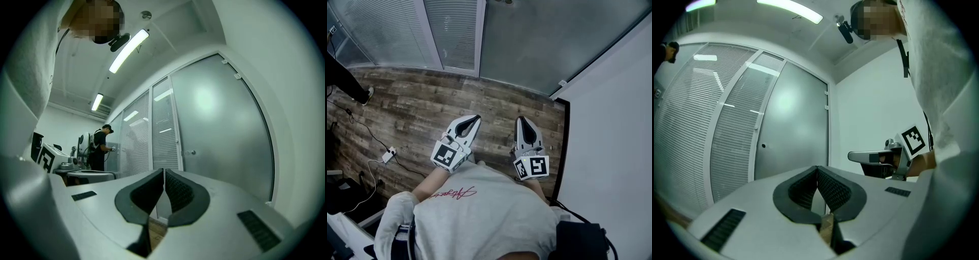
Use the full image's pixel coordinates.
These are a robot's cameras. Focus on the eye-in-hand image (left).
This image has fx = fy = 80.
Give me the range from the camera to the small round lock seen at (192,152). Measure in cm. 71.7
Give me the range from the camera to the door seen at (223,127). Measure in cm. 58.7
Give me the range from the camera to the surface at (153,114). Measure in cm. 120.6
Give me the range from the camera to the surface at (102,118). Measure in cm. 380.5
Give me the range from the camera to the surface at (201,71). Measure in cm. 83.4
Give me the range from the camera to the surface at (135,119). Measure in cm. 154.4
